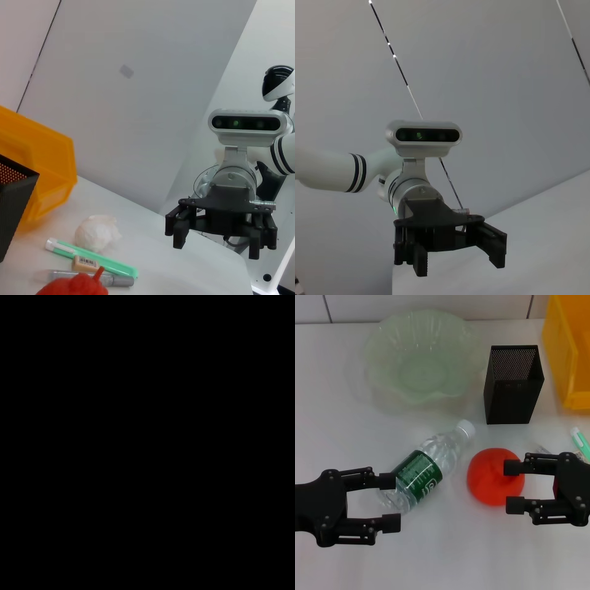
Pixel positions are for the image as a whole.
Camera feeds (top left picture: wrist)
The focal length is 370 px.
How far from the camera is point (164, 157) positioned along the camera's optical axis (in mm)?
861

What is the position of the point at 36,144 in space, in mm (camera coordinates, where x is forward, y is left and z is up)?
(592, 173, 5)

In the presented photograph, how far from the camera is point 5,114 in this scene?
1.938 feet

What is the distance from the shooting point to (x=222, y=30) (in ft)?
2.66

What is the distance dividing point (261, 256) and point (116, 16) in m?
1.68

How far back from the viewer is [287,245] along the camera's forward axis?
6.604ft

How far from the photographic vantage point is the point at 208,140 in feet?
8.38

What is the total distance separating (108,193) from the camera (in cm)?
82.5

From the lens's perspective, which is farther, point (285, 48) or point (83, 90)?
point (285, 48)

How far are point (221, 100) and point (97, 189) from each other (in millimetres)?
1875

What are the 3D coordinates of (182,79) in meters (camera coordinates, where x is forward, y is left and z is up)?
(0.831, -0.079, 0.150)

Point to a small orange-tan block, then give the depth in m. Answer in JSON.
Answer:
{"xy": [85, 262], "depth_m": 0.478}

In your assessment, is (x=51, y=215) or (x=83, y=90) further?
(x=83, y=90)

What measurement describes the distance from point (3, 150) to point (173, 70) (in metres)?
0.46

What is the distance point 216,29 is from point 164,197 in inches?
15.60

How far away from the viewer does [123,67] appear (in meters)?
0.84

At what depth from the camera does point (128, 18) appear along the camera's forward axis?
826 mm

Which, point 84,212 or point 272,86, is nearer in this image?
point 84,212
